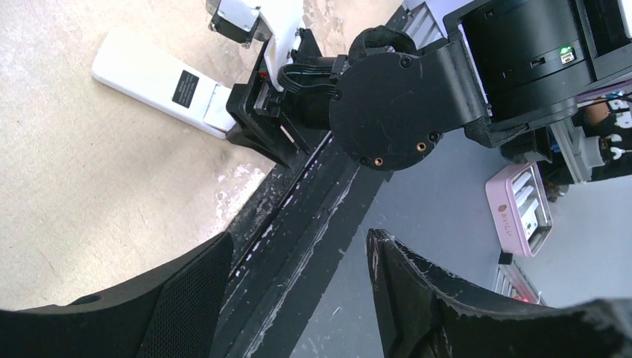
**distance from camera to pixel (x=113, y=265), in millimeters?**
Roughly 272 millimeters

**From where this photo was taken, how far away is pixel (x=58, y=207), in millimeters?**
Roughly 253 millimeters

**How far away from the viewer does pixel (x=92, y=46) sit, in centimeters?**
Roughly 28.3 centimeters

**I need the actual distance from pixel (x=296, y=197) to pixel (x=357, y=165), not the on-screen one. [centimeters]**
Roughly 11.9 centimeters

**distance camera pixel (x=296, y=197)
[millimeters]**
Roughly 401 millimeters

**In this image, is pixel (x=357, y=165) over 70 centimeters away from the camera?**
No

